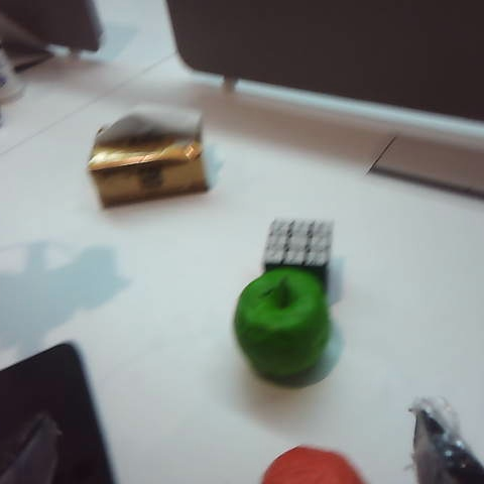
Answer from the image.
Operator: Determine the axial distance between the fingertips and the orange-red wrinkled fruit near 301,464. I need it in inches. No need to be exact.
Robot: 4 inches
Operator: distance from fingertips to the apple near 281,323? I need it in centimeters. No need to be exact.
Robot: 24 centimeters
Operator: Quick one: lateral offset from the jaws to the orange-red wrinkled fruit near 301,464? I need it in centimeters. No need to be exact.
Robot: right by 2 centimeters
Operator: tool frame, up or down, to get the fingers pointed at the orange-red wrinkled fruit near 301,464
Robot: down
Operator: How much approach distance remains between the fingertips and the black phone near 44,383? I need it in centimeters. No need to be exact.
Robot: 20 centimeters
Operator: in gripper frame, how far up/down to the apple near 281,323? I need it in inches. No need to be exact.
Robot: down by 6 inches
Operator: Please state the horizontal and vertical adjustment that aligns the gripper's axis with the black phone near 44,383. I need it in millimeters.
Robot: left by 191 millimeters, then down by 220 millimeters
